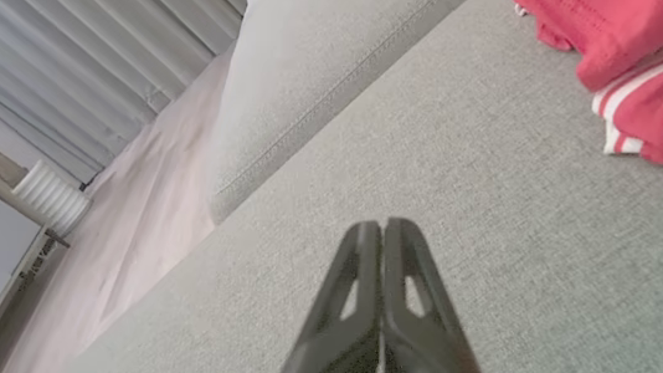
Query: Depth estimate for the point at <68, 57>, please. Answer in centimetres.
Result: 388.9 centimetres
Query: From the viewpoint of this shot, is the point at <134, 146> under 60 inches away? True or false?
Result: false
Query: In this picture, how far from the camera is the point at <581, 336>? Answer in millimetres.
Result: 179 millimetres
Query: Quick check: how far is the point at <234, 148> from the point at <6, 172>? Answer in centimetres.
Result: 320.8 centimetres
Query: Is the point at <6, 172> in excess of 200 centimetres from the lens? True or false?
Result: true
